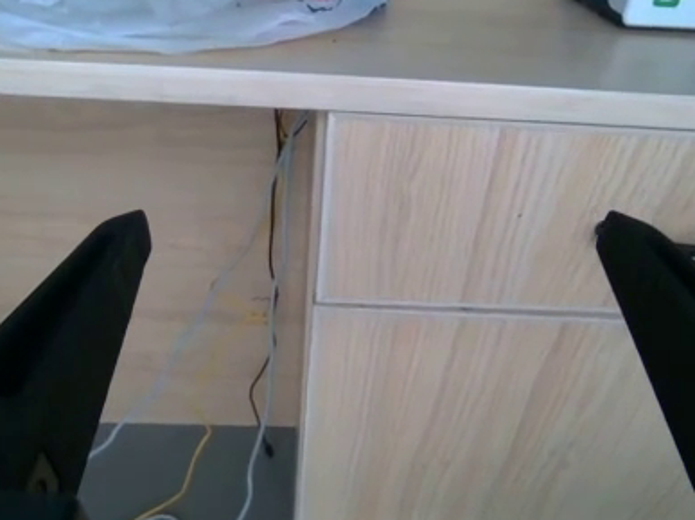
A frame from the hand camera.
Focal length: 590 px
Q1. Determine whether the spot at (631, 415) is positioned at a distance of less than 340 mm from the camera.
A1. No

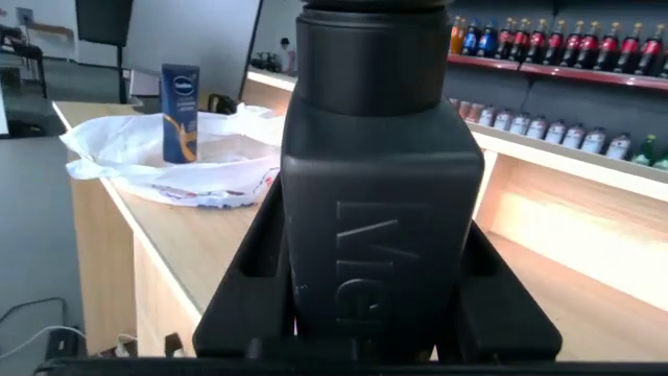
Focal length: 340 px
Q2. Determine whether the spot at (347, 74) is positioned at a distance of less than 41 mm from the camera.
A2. No

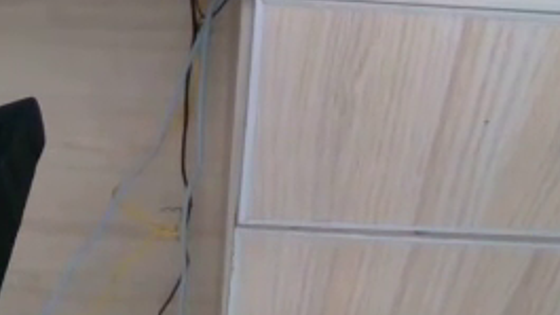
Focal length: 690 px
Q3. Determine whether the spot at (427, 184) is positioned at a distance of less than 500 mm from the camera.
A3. Yes

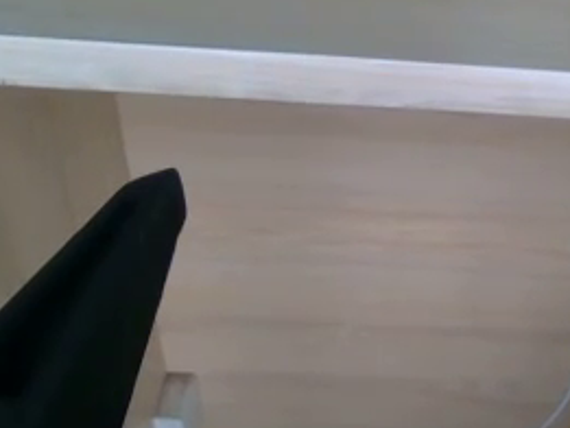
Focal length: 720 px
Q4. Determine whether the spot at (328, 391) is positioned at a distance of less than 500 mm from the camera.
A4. No

